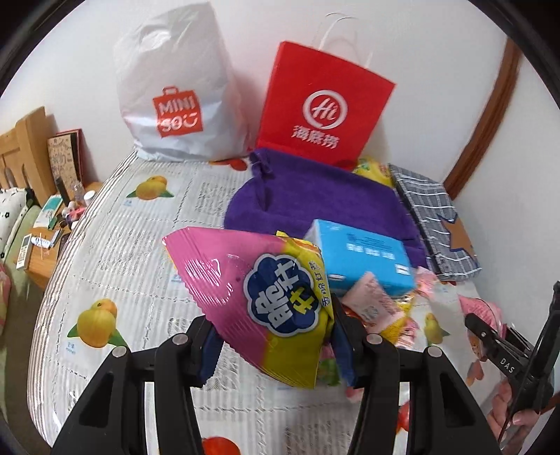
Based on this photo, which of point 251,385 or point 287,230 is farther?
point 287,230

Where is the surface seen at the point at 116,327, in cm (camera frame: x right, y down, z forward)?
(-17.7, 9.3, 17.6)

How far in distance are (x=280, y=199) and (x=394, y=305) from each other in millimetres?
251

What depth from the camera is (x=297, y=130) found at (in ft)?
1.278

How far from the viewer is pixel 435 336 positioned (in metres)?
0.267

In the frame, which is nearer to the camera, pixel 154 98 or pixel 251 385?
pixel 251 385

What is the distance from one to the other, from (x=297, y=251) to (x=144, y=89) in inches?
15.13

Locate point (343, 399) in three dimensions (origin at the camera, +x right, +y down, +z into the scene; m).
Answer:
(0.076, 0.177, 0.187)

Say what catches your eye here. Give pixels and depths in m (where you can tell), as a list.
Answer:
- purple towel [315,203]: 0.393 m
- fruit-print tablecloth [116,245]: 0.237 m
- white plastic bag [178,104]: 0.286 m
- red paper bag [322,108]: 0.348 m
- cluttered wooden bedside stand [41,266]

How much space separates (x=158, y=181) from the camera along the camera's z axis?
1.083ft

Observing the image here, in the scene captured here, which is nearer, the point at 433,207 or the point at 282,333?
the point at 282,333

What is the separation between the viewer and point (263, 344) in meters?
0.086

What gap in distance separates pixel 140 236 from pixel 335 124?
1.311ft

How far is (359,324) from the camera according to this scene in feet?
0.284

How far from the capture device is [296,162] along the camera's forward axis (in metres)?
0.432

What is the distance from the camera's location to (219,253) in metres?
0.093

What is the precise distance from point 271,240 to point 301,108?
1.188 ft

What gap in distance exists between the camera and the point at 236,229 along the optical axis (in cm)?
29.6
